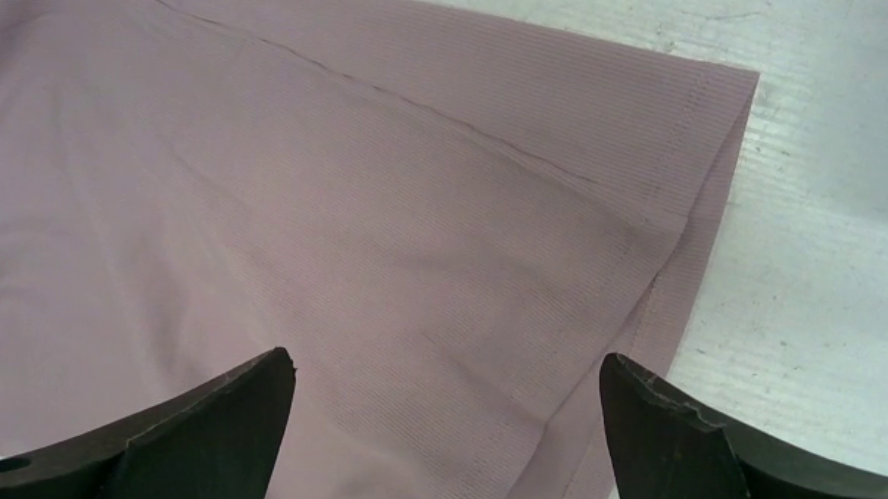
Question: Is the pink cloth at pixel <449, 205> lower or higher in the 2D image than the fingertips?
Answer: higher

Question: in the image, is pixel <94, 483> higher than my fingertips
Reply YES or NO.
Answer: NO

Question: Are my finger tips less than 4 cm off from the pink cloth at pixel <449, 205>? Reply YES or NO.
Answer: NO

